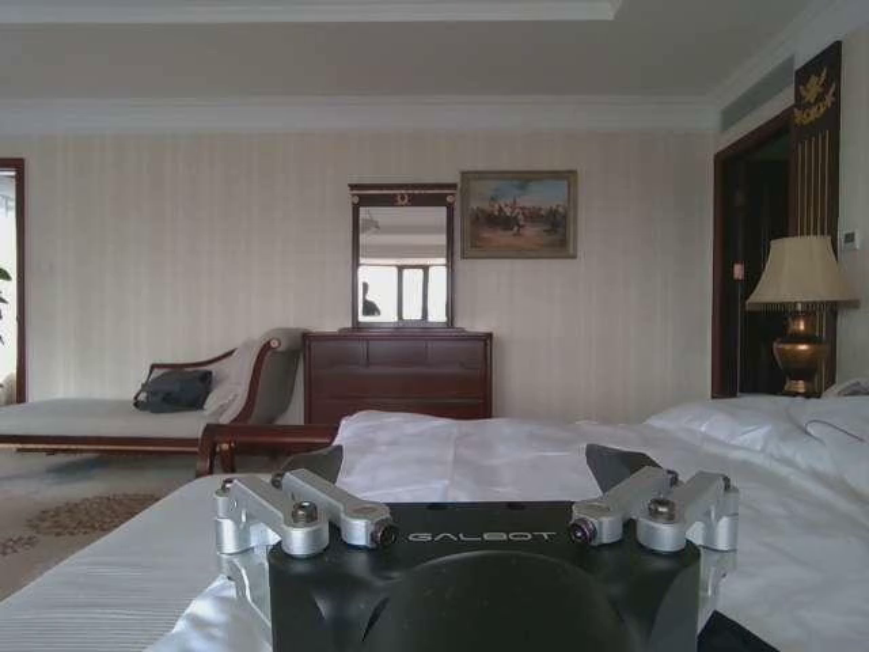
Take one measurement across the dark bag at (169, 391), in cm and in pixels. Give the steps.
Real span ~ 43.7 cm
Edge pixels: (139, 391), (209, 391)
Apparent span = 209 - 139 = 70 px
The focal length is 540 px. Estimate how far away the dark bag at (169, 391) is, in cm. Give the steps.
Depth = focal length * real span / apparent span = 540 * 43.7 / 70 = 337.1 cm
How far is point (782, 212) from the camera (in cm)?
338.5
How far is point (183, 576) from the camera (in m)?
1.007
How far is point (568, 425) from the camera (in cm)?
164.8
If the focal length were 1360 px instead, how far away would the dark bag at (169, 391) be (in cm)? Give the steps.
Depth = focal length * real span / apparent span = 1360 * 43.7 / 70 = 849.0 cm
